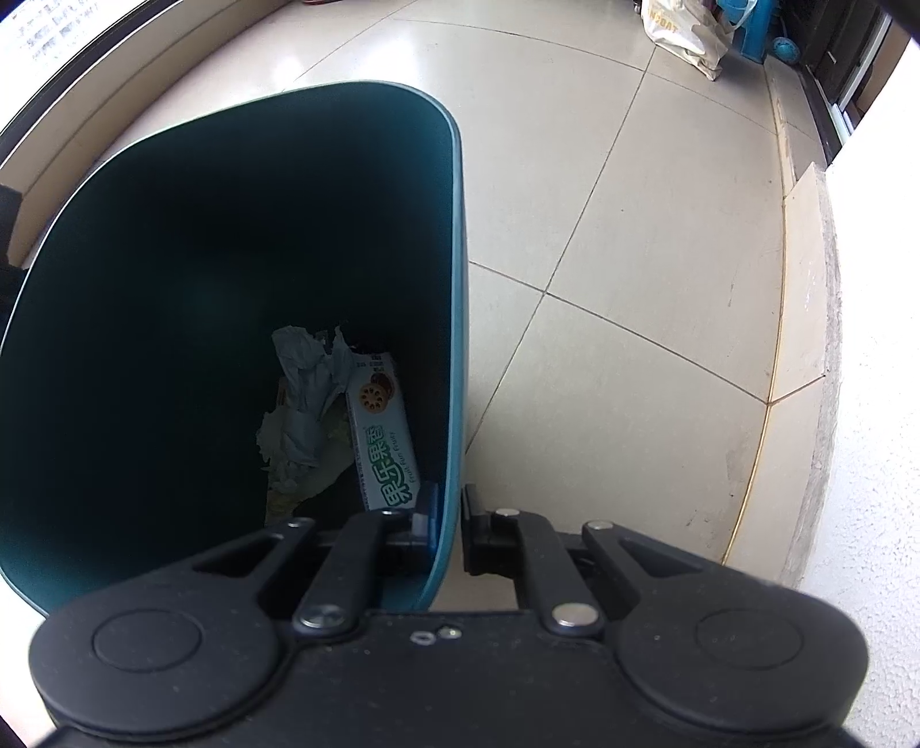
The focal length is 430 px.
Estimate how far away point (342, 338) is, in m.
0.32
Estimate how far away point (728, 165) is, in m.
0.48
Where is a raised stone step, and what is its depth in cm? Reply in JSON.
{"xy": [805, 344], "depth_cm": 32.7}
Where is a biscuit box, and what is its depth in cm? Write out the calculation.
Location: (382, 432)
Opposite edges: (352, 436), (408, 426)
Apparent span = sqrt((408 - 352)^2 + (436 - 426)^2) = 57 px
Physical span: about 4.5 cm
Depth = focal length * physical span / apparent span = 430 * 4.5 / 57 = 33.9 cm
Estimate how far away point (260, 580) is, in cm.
6.4
